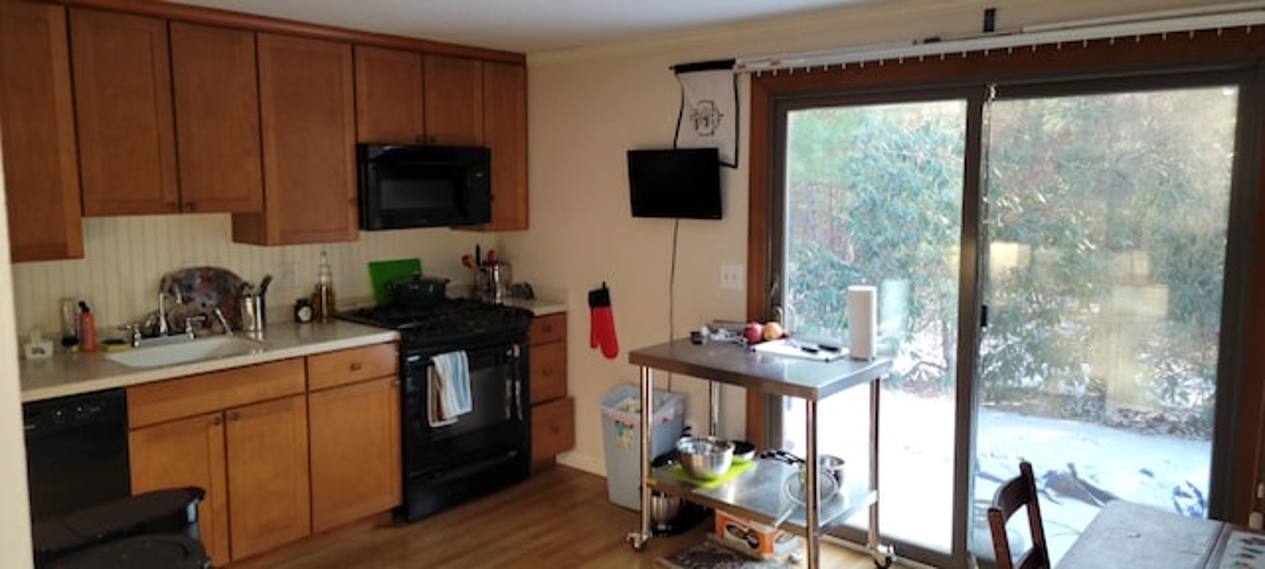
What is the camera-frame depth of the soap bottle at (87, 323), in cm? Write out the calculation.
Opposite edges: (84, 301), (89, 352)
Actual size parallel to the image plane ≈ 19.3 cm
Size in the image = √((89 - 84)² + (352 - 301)²) = 51 px
Focal length ≈ 900 px
Distance from the camera = focal length · actual size / size in the image = 900 · 19.3 / 51 = 340.6 cm
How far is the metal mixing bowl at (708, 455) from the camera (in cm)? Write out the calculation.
Opposite edges: (678, 456), (733, 456)
Actual size parallel to the image plane ≈ 21.2 cm
Size in the image = 733 - 678 = 55 px
Distance from the camera = focal length · actual size / size in the image = 900 · 21.2 / 55 = 346.9 cm
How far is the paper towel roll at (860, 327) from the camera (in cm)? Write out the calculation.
Opposite edges: (862, 285), (862, 360)
Actual size parallel to the image plane ≈ 27.3 cm
Size in the image = 360 - 285 = 75 px
Distance from the camera = focal length · actual size / size in the image = 900 · 27.3 / 75 = 327.6 cm
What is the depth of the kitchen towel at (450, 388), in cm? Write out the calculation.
Opposite edges: (445, 353), (451, 424)
Actual size parallel to the image plane ≈ 31.1 cm
Size in the image = √((451 - 445)² + (424 - 353)²) = 71 px
Distance from the camera = focal length · actual size / size in the image = 900 · 31.1 / 71 = 394.2 cm
